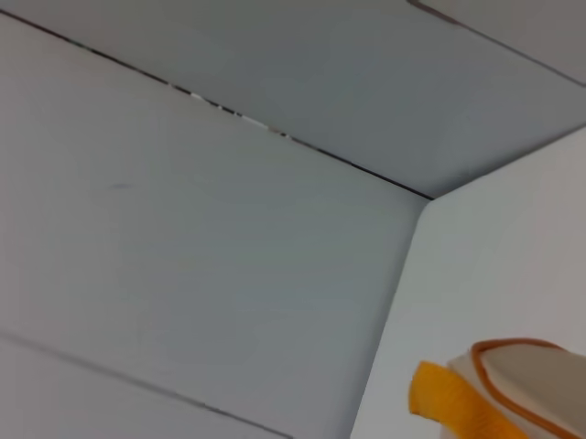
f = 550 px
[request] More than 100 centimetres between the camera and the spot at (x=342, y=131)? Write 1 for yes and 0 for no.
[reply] 0
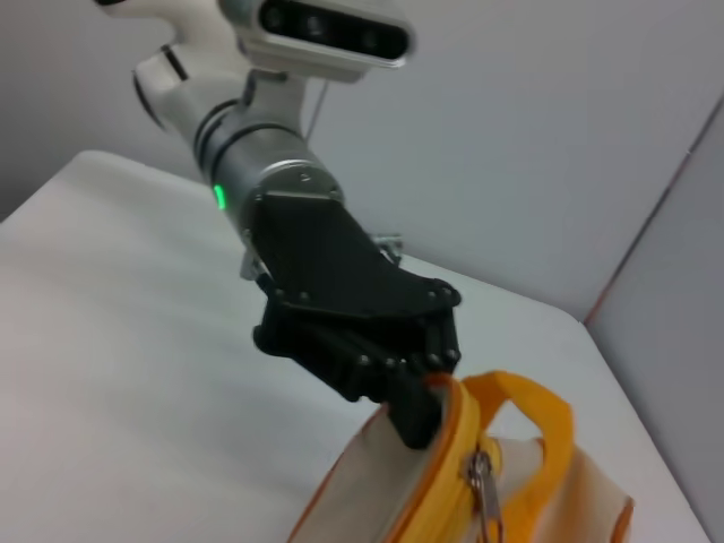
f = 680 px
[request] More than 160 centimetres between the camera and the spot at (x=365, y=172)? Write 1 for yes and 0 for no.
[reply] 0
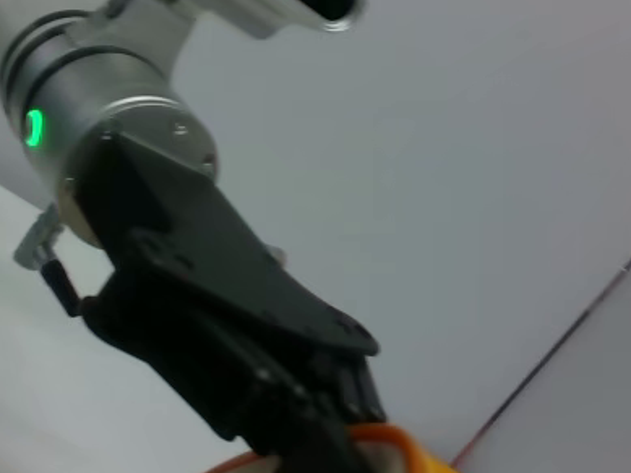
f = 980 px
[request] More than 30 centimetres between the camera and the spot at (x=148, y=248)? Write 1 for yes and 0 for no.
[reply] 0
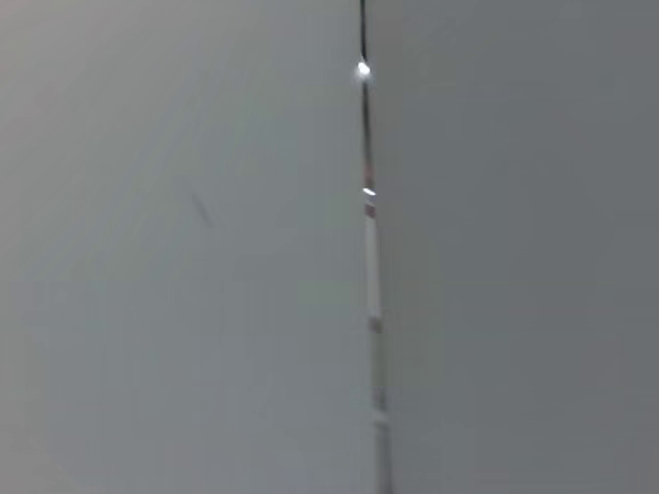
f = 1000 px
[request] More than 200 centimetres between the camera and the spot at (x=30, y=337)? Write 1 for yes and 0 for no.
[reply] 0
